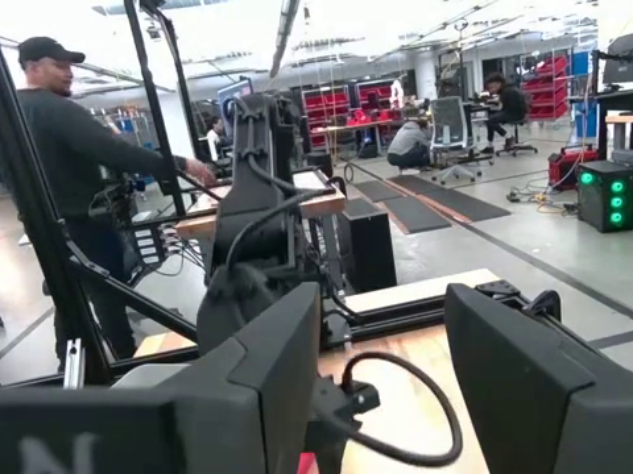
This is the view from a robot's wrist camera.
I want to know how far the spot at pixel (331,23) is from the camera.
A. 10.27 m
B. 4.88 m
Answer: B
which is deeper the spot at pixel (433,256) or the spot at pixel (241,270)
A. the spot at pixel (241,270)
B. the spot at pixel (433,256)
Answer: B
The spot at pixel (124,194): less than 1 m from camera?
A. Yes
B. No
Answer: B
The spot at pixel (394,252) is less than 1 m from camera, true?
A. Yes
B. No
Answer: B
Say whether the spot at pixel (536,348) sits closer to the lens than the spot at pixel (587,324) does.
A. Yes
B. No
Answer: A
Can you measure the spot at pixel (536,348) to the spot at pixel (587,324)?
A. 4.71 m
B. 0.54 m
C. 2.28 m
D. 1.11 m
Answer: C
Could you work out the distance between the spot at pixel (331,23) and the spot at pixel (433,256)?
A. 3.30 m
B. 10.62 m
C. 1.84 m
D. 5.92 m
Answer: A
